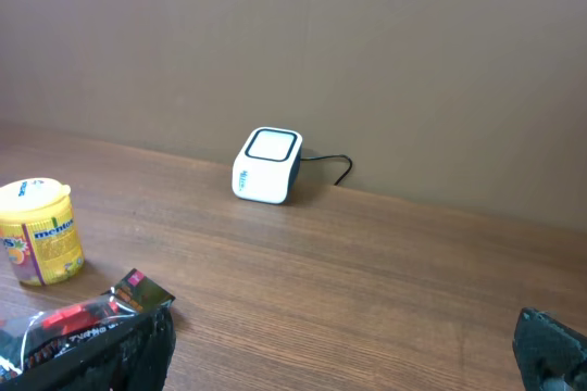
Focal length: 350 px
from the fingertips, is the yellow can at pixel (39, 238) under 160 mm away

no

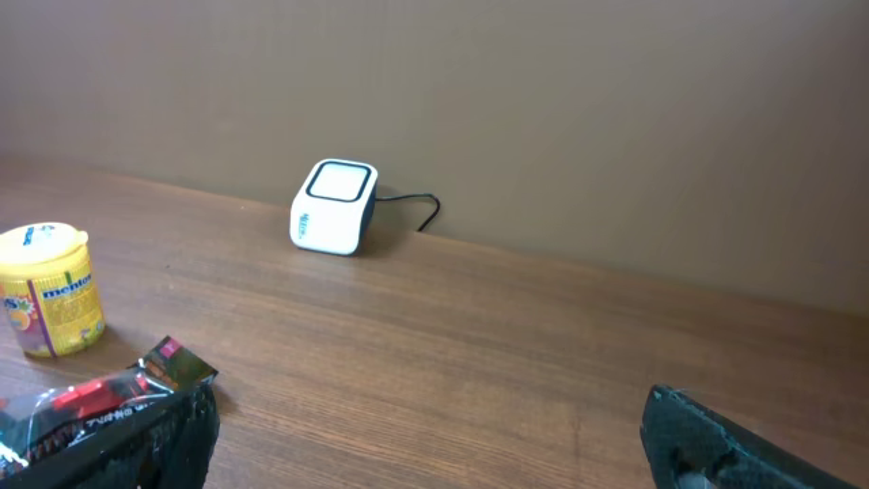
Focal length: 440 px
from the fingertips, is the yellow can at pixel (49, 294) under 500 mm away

yes

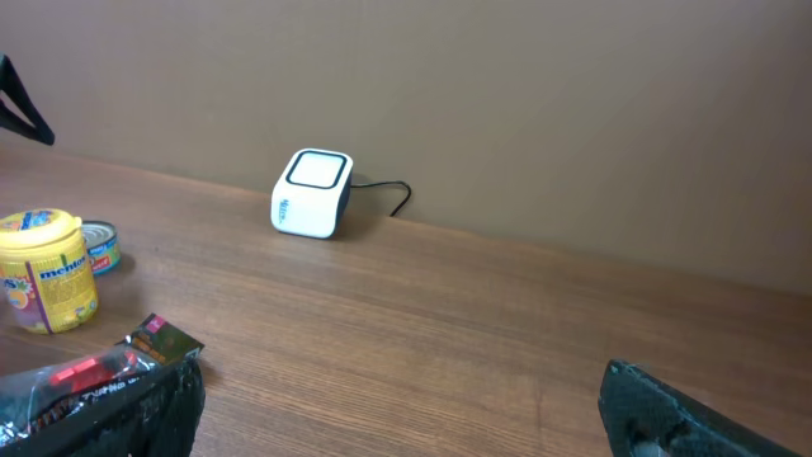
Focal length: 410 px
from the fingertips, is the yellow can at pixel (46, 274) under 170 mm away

no

